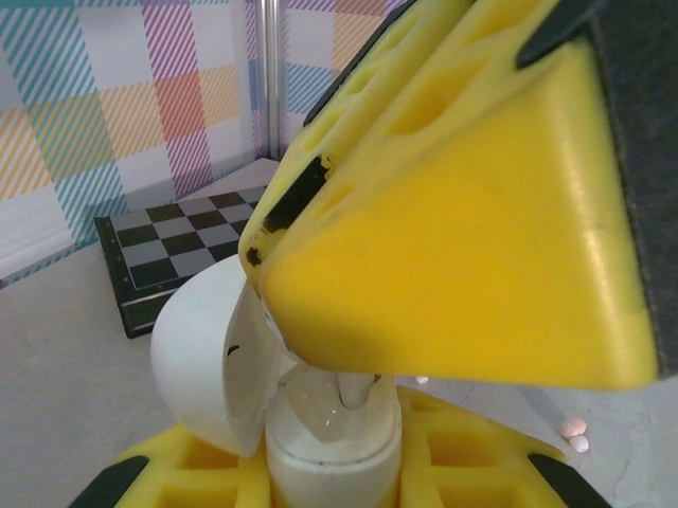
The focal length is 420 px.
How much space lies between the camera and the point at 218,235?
47.2cm

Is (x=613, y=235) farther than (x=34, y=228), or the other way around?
(x=34, y=228)

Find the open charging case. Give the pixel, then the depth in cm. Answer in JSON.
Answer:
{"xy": [324, 441], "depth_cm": 5.6}

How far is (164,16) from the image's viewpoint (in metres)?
0.555

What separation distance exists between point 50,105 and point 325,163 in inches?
20.68

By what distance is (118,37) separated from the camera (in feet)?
1.656

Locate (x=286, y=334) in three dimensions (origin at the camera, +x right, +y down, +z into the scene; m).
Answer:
(-0.005, 0.009, 0.049)

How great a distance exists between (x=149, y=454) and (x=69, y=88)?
0.538 meters

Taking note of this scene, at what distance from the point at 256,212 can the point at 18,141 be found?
1.651ft

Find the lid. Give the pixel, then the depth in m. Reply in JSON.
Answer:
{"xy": [207, 361], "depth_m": 0.054}

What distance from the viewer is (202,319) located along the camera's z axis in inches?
2.26

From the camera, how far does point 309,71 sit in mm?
751

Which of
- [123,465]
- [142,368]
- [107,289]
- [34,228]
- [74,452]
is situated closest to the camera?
[123,465]

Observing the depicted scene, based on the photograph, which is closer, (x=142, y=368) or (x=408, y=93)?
(x=408, y=93)

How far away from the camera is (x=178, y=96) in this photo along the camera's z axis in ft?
2.018

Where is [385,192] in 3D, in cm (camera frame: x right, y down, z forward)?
(0.5, -0.5, 3.6)

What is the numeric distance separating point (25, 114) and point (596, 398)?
62.5cm

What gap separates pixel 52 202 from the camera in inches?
19.23

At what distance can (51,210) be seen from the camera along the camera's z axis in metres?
0.489
